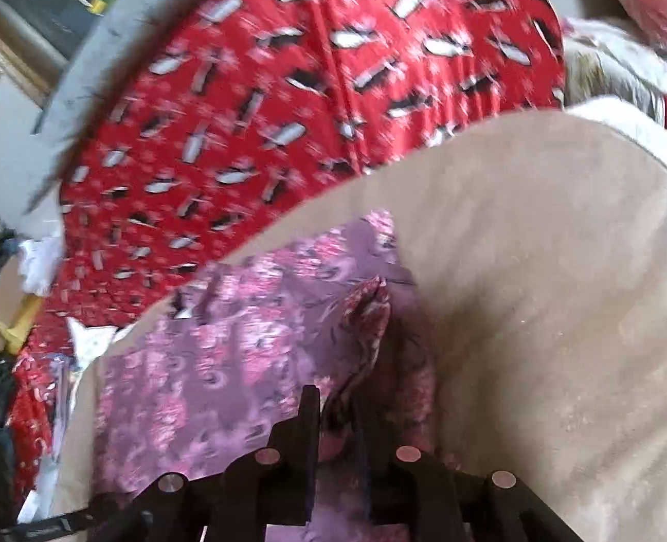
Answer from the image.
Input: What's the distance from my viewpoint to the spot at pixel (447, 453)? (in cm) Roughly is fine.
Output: 12
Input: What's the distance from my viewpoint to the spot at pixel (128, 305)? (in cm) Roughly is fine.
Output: 54
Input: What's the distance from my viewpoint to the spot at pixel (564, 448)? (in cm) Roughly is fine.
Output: 9
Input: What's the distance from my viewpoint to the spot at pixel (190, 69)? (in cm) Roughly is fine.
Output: 27
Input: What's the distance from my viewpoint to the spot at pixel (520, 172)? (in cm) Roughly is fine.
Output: 19
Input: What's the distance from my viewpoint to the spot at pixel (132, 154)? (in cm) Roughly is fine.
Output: 33
